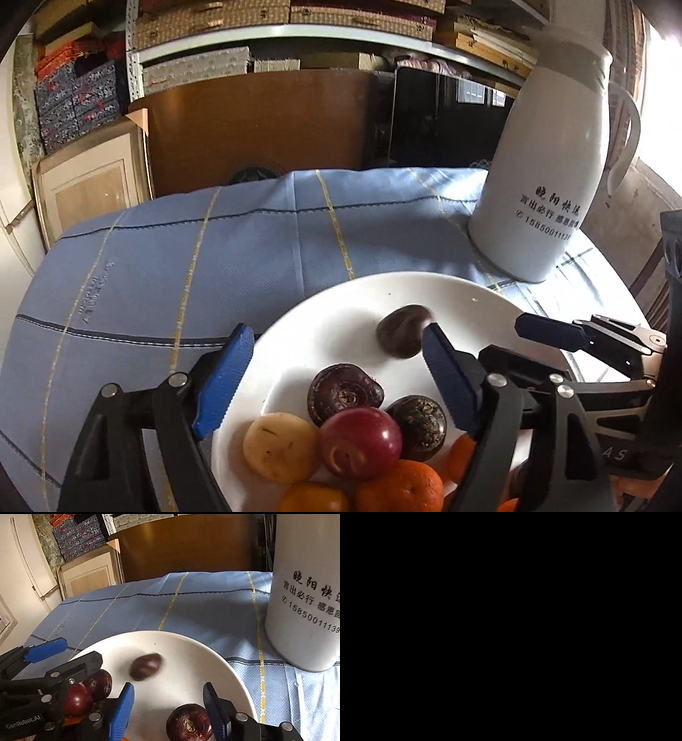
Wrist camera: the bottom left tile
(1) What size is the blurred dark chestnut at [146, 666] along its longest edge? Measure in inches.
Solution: 1.7 inches
